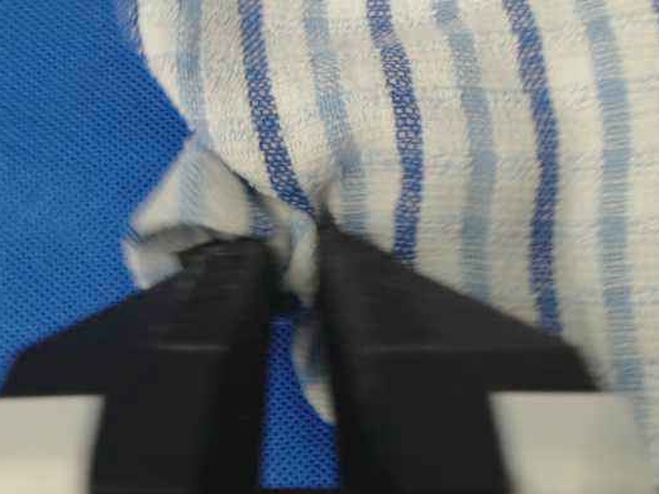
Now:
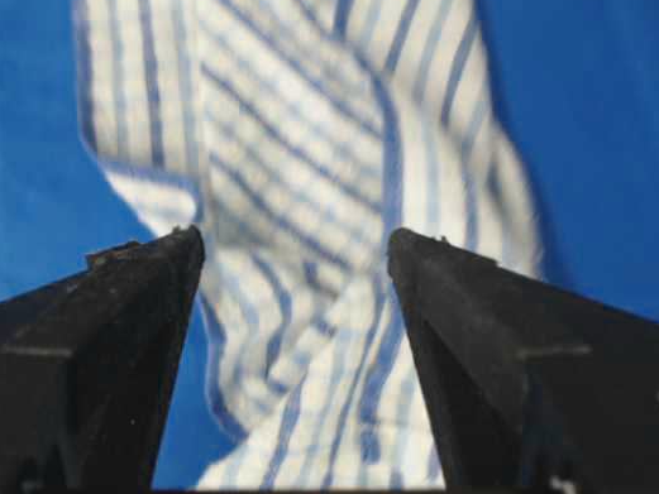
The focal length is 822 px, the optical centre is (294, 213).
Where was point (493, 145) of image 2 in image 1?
out of view
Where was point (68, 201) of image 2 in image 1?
out of view
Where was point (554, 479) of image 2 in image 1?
on the gripper
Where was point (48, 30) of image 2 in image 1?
out of view
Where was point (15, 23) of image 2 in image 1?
out of view
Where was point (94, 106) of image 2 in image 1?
out of view
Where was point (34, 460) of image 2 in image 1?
on the gripper
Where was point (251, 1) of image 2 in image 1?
out of view
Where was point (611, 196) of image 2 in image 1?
out of view
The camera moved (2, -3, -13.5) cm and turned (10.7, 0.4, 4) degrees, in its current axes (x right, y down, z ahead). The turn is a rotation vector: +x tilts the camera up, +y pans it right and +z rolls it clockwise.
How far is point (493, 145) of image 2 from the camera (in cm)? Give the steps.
Match in image 1: out of view, so can't triangulate
Depth ≈ 31.8 cm
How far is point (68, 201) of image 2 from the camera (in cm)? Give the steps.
Match in image 1: out of view, so can't triangulate
Depth ≈ 32.1 cm
